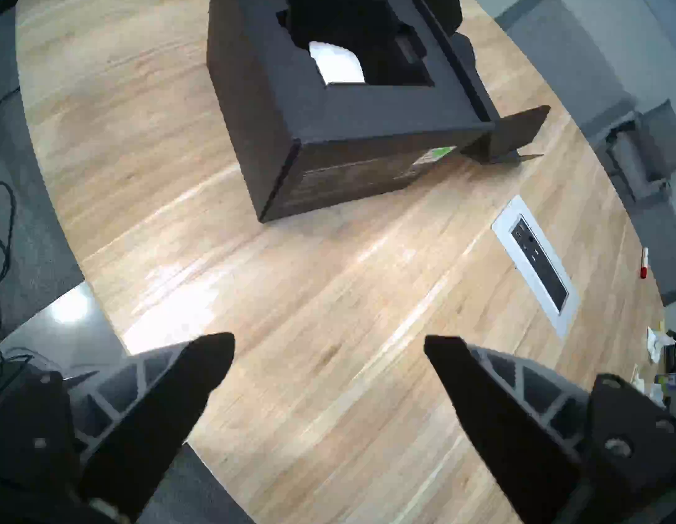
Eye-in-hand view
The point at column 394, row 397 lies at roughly 341 mm from the camera.
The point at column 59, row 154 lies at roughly 251 mm from the camera.
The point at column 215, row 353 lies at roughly 99 mm from the camera.
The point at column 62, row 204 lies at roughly 245 mm from the camera.
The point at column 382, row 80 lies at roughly 318 mm from the camera.
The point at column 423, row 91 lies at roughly 256 mm from the camera.
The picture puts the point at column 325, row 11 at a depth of 268 mm.
